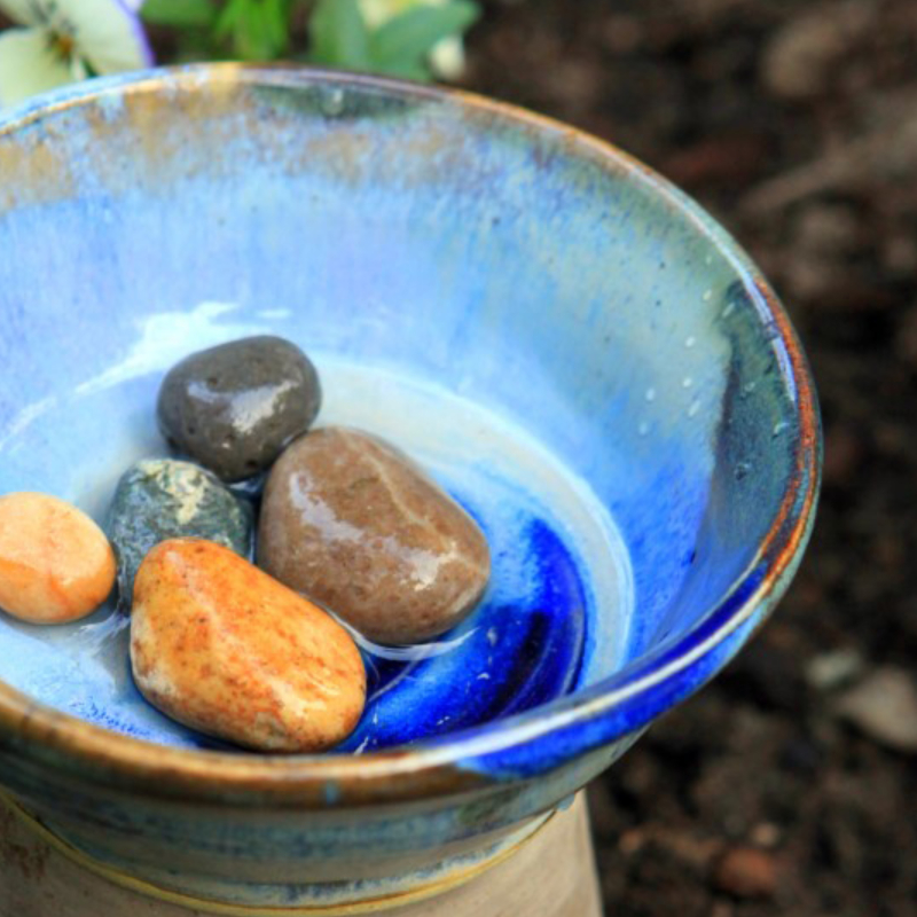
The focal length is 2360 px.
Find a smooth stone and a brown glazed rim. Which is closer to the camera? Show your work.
Smooth stone: pixel (240, 652), depth ≈ 41.9 cm
Brown glazed rim: pixel (180, 765), depth ≈ 36.4 cm
Depths: 36.4 < 41.9
Closer to the camera: brown glazed rim
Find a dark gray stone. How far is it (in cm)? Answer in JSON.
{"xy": [238, 405], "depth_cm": 47.3}
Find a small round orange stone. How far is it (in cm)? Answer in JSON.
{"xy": [40, 558], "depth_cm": 44.1}
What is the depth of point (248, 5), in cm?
54.7
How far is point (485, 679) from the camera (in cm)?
44.9
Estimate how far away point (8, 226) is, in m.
0.477
